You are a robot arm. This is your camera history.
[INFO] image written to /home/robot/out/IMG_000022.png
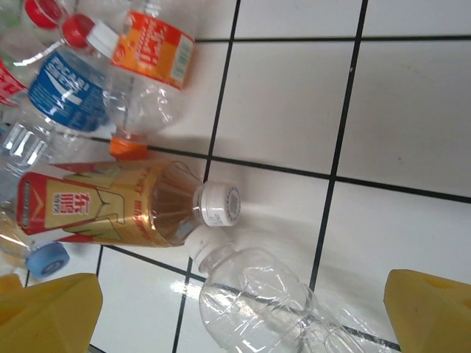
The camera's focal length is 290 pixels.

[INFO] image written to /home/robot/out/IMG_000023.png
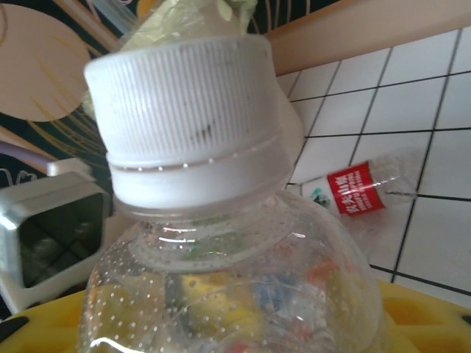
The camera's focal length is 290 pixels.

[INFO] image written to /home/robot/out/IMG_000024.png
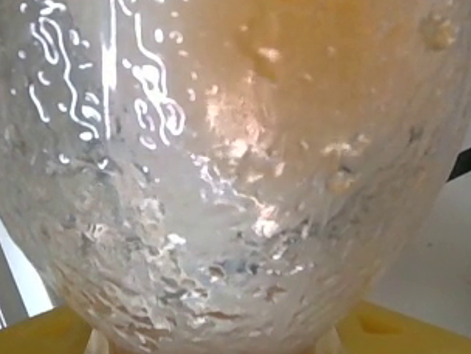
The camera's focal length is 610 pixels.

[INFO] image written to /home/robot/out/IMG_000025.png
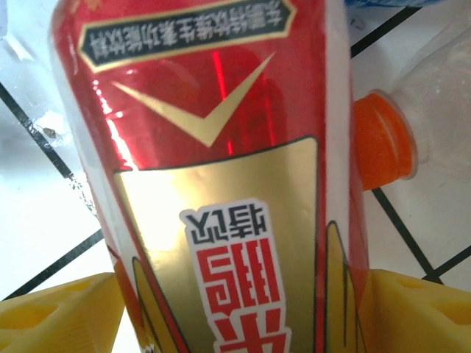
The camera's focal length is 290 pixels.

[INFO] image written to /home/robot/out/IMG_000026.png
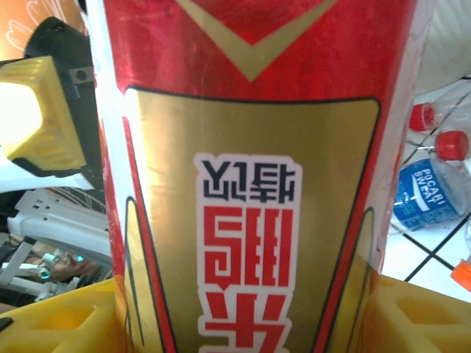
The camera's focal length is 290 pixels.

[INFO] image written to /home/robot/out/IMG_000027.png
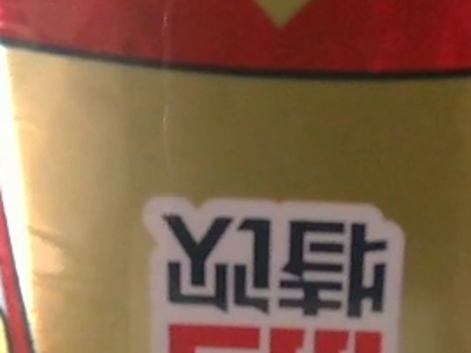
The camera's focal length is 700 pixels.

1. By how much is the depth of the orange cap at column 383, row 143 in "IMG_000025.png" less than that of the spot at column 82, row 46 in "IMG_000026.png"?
0.14 m
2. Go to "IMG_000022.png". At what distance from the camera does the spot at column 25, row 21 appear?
0.30 m
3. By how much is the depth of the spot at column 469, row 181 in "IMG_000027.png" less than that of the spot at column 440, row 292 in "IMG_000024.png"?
0.07 m
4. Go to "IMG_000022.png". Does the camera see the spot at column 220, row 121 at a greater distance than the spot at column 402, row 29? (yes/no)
Yes
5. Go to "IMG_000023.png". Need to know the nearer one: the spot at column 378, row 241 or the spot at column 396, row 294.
The spot at column 396, row 294
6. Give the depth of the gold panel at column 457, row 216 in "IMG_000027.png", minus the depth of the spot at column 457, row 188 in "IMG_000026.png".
-0.21 m
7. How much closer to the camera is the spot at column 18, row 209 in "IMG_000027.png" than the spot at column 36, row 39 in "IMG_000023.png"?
0.60 m
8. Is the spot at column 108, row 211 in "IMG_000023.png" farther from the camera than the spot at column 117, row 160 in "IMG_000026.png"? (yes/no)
Yes
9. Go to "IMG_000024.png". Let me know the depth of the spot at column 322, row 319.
0.07 m
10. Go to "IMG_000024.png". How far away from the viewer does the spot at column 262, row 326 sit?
0.07 m
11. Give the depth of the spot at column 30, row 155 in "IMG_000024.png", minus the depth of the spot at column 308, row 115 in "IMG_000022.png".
-0.15 m
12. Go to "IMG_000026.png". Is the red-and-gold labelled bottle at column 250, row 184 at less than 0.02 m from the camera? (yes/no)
No
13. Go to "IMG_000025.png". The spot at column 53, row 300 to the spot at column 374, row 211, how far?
0.12 m
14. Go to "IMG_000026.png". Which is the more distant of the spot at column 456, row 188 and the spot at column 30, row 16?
The spot at column 30, row 16
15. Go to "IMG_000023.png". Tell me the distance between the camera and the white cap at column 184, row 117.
0.06 m
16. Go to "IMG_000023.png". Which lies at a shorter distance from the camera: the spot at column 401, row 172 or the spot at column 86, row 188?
The spot at column 86, row 188
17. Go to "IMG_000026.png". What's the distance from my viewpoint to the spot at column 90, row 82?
0.18 m
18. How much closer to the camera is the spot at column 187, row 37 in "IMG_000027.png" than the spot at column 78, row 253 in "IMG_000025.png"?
0.07 m
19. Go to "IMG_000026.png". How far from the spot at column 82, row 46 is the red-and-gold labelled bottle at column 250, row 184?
0.24 m
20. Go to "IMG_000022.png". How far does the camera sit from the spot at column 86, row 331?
0.09 m
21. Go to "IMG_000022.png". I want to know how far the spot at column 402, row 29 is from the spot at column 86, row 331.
0.24 m
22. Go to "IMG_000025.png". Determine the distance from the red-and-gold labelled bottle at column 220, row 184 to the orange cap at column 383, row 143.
0.06 m
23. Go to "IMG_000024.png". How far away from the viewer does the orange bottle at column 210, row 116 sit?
0.06 m
